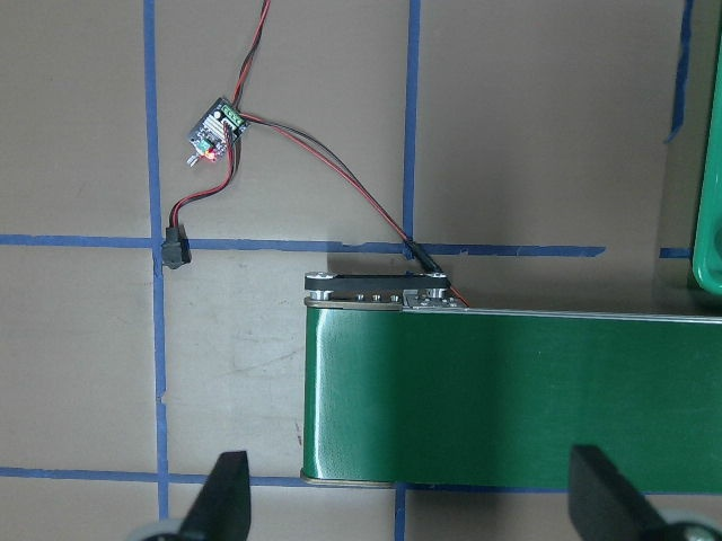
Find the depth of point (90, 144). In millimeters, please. 488 mm.
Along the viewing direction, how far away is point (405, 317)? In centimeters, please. About 43.1 cm.
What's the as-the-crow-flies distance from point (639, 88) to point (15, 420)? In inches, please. About 26.8 in.
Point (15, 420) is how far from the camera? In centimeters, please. Estimated at 52.5 cm.
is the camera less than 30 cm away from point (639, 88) No
